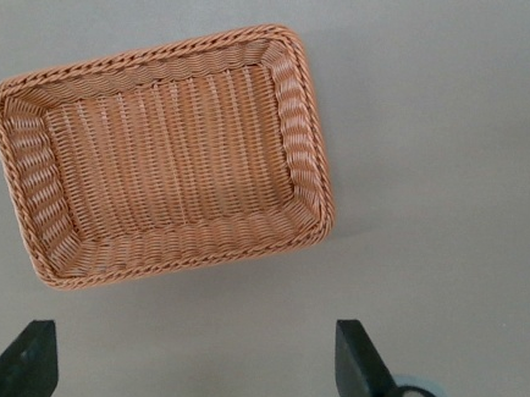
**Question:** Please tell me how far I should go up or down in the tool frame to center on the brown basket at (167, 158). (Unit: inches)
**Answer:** up 0.8 in

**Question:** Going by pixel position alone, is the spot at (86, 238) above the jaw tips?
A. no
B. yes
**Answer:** B. yes

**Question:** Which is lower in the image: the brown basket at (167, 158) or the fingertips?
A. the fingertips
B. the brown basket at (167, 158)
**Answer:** A. the fingertips

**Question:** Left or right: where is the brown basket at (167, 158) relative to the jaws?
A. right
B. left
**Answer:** B. left

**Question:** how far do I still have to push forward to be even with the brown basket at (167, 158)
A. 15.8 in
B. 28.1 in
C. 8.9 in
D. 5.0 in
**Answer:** A. 15.8 in

